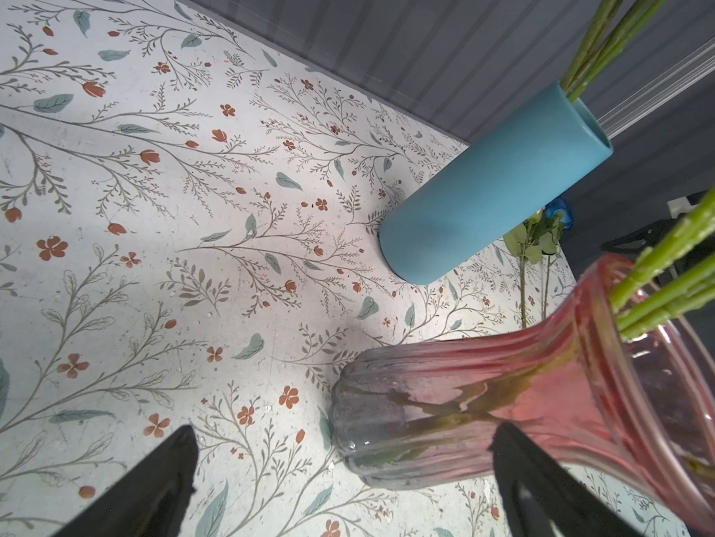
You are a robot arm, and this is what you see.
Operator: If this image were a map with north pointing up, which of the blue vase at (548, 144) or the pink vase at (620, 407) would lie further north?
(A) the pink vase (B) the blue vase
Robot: (B) the blue vase
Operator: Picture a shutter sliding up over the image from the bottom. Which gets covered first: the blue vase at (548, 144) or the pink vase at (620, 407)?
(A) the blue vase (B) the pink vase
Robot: (B) the pink vase
